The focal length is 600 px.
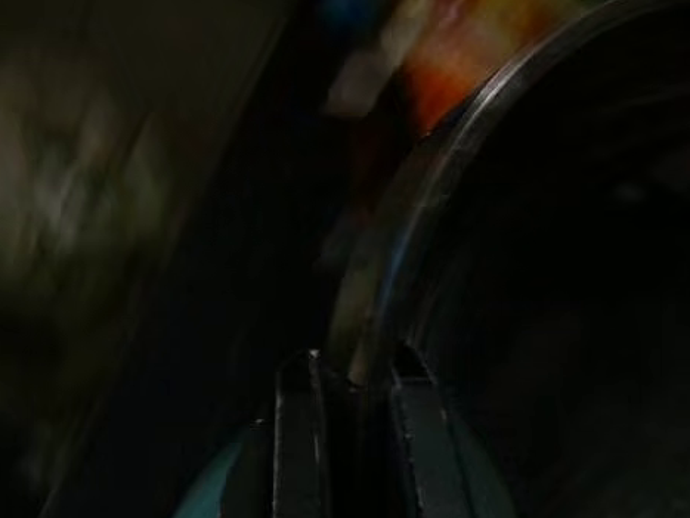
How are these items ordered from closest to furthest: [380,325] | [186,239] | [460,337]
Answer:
[380,325]
[460,337]
[186,239]

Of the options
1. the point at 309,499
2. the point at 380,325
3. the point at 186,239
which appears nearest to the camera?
the point at 309,499

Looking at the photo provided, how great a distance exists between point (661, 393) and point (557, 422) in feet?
0.114

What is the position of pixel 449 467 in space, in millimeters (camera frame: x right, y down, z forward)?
(13, 26, 77)

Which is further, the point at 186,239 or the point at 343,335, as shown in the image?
the point at 186,239

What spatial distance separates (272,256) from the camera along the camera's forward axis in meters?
0.296

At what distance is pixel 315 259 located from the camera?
12.21 inches

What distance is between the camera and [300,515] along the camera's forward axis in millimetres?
68

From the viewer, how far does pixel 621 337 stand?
16.2 cm

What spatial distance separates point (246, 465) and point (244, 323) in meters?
0.185

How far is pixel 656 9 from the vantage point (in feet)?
0.383

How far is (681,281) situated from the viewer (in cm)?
16.8

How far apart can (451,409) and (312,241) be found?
0.232 meters

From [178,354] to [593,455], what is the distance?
15.3 centimetres

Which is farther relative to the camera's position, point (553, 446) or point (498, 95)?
point (553, 446)

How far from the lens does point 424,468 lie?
7.5 centimetres

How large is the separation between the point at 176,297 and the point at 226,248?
1.59 inches

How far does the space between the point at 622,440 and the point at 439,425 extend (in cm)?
10.4

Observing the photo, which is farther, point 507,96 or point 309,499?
point 507,96

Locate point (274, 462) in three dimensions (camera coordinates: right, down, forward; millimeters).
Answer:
(-9, 27, 78)

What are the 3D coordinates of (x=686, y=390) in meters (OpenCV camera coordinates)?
(0.093, 0.036, 0.171)

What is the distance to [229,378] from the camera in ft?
0.797

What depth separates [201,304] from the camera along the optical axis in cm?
25.8
